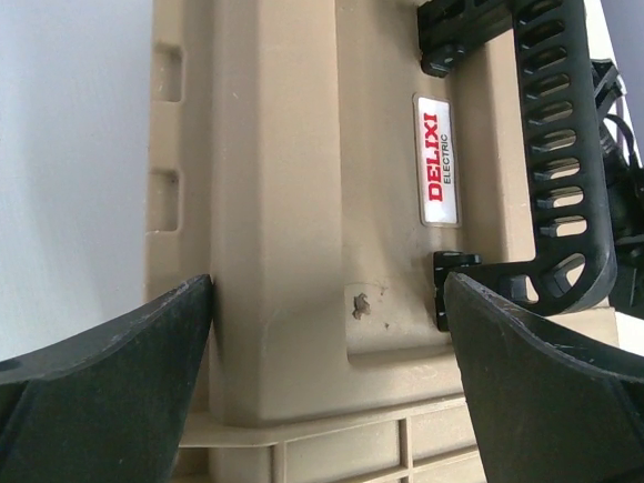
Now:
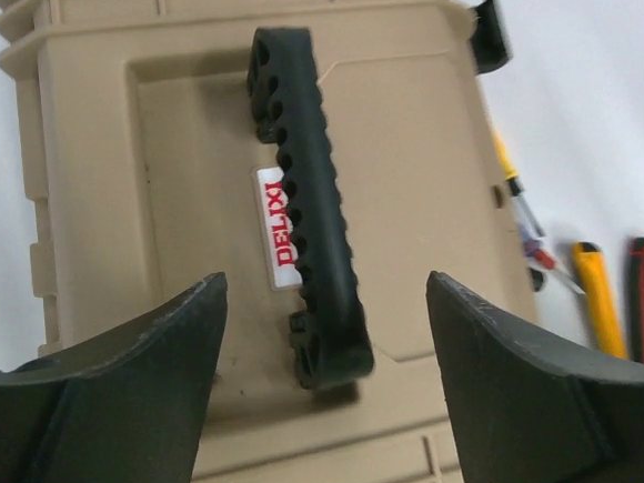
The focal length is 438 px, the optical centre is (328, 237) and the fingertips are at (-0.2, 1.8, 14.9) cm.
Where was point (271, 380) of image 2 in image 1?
[413, 316]
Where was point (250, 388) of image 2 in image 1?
[394, 322]
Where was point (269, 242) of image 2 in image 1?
[423, 174]
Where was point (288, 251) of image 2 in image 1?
[438, 187]
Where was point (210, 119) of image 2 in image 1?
[380, 29]
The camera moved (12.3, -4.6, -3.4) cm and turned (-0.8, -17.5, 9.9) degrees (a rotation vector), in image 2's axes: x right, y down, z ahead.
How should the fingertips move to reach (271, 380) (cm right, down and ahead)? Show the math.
Same point in image 1: (413, 316)
Lens distortion: small
With the camera's turn undone = (413, 316) rotated by (0.8, 17.5, -9.9) degrees = (579, 289)
Disparity in x = 579 - 271 = 308 px
Pixels from centre = 579 - 328 = 251 px
Depth = (focal length * move right - pixels from centre * move ahead) / disparity = (438 * 12.3 - 251 * (-3.4)) / 308 = (5387.4 - (-853.4)) / 308 = 6240.8 / 308 = 20.3 cm
Right of the camera = (x - centre x) * depth / focal length = (271 - 328) * 20.3 / 438 = -2.6 cm
Down from the camera = (y - centre y) * depth / focal length = (380 - 237) * 20.3 / 438 = 6.6 cm
From the fingertips = (right, down, depth) - fingertips = (-2.6, 6.6, 20.3) - (-0.2, 1.8, 14.9) = (-2.4, 4.8, 5.4) cm
Between the fingers? no
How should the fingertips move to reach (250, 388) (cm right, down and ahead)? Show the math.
Same point in image 1: (394, 322)
Lens distortion: small
With the camera's turn undone = (394, 322) rotated by (0.8, 17.5, -9.9) degrees = (557, 298)
Disparity in x = 557 - 250 = 307 px
Pixels from centre = 557 - 328 = 229 px
Depth = (focal length * move right - pixels from centre * move ahead) / disparity = (438 * 12.3 - 229 * (-3.4)) / 307 = (5387.4 - (-778.6)) / 307 = 6166 / 307 = 20.1 cm
Right of the camera = (x - centre x) * depth / focal length = (250 - 328) * 20.1 / 438 = -3.6 cm
Down from the camera = (y - centre y) * depth / focal length = (388 - 237) * 20.1 / 438 = 6.9 cm
From the fingertips = (right, down, depth) - fingertips = (-3.6, 6.9, 20.1) - (-0.2, 1.8, 14.9) = (-3.4, 5.1, 5.2) cm
Between the fingers? no
